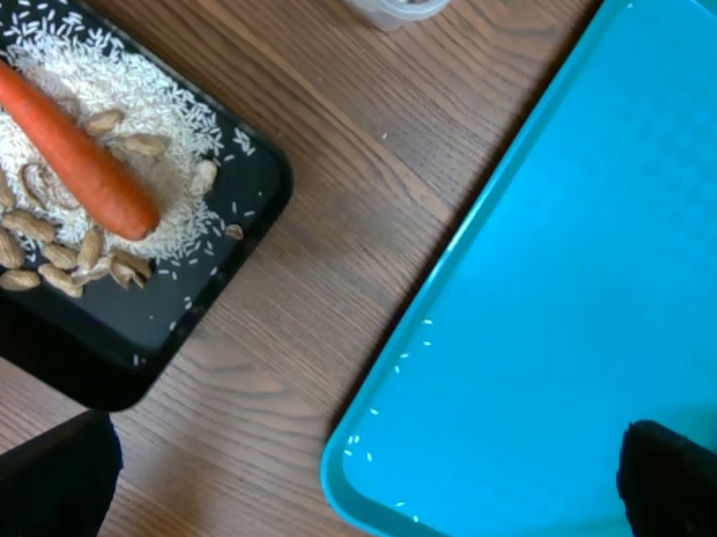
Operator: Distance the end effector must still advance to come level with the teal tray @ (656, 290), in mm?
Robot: Around 236 mm forward.
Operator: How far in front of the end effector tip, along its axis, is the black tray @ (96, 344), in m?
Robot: Still 0.199 m.
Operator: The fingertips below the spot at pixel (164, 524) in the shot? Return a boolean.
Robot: False.
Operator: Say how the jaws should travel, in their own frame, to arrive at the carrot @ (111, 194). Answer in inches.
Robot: In the end effector's own frame, reaching the carrot @ (111, 194) takes a move of 5.4 in to the left, 0.9 in down and 7.6 in forward.
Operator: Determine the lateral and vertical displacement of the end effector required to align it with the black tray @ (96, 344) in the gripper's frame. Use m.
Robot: Shift 0.172 m to the left and 0.123 m down.
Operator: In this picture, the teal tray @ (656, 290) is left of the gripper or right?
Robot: right
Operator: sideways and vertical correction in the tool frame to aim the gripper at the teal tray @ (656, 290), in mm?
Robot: The alignment correction needed for the teal tray @ (656, 290) in the gripper's own frame is 191 mm to the right and 105 mm down.
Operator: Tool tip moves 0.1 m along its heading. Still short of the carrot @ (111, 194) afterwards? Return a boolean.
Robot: true
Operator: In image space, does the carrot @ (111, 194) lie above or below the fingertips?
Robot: The carrot @ (111, 194) appears above the fingertips in the shot.
